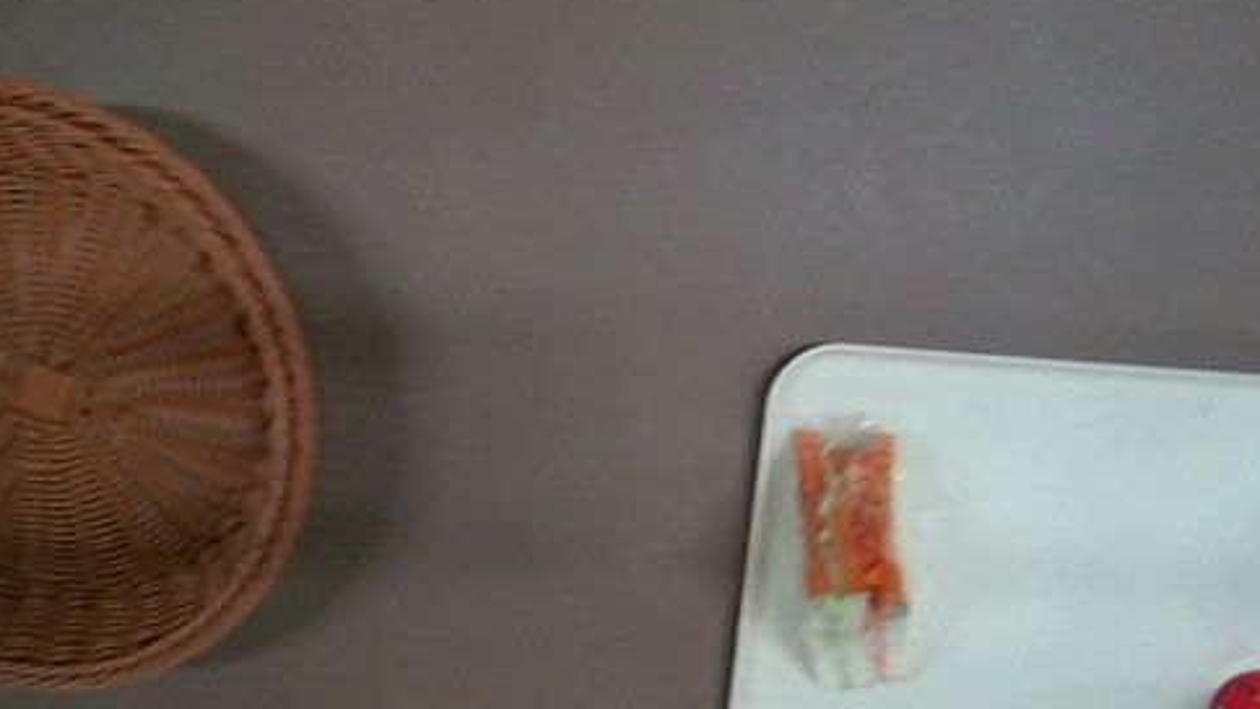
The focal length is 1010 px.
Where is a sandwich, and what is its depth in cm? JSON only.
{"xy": [853, 554], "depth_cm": 45.1}
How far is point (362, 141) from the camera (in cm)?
48.8
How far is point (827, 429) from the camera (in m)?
0.52
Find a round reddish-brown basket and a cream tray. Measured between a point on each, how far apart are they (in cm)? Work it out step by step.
Round reddish-brown basket: at (16, 380), depth ≈ 50.9 cm
Cream tray: at (1095, 692), depth ≈ 55.8 cm
Offset in the image plane ≈ 59.6 cm
Depth offset = 55.8 - 50.9 = 4.9 cm
Distance = √(offset in the image plane² + depth offset²) = √(59.6² + 4.9²) = 59.8 cm
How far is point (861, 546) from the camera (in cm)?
45.3
